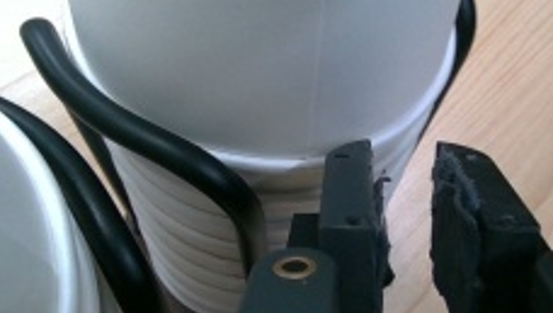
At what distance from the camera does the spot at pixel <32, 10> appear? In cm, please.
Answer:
29.5 centimetres
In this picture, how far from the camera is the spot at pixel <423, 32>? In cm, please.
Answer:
9.5 centimetres
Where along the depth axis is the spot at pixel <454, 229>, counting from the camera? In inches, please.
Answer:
3.5 inches
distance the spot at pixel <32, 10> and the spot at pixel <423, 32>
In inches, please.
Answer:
10.1 inches
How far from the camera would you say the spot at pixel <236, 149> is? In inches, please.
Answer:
4.0 inches
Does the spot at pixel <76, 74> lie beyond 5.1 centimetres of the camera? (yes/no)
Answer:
Yes
